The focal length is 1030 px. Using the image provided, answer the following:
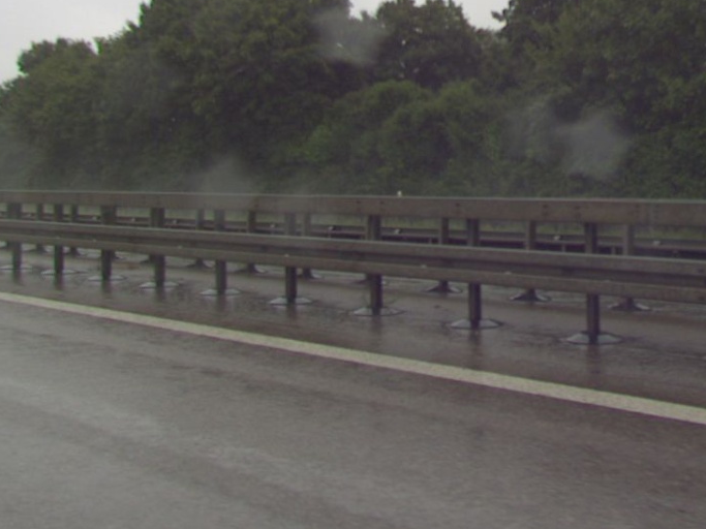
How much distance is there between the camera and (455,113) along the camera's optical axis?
40.5 metres

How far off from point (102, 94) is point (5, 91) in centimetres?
2199

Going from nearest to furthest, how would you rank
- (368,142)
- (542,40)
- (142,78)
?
1. (542,40)
2. (368,142)
3. (142,78)

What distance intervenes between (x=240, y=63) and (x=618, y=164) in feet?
69.6

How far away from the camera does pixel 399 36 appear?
167 ft

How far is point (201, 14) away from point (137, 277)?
4214 cm

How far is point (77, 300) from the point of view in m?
12.6

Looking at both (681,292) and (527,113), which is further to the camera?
(527,113)

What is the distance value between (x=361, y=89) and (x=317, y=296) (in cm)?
3866

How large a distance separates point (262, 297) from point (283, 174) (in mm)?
36549

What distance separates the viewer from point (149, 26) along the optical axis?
5799 centimetres

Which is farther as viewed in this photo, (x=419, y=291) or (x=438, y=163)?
(x=438, y=163)

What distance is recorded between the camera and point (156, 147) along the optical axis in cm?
5847

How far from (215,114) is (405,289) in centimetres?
4123

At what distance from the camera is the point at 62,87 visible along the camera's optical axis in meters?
64.4

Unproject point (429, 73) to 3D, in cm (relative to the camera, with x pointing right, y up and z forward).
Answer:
(374, 909, 5013)

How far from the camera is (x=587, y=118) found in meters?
34.0

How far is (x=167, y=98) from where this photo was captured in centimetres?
5613

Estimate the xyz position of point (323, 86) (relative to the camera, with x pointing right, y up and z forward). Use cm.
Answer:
(-141, 824, 4915)

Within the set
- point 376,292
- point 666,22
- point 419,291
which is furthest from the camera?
point 666,22

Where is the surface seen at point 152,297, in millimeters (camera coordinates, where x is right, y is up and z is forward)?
(-2369, -350, 12952)

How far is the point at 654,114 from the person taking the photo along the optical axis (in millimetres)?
32957

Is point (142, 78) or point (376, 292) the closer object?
point (376, 292)
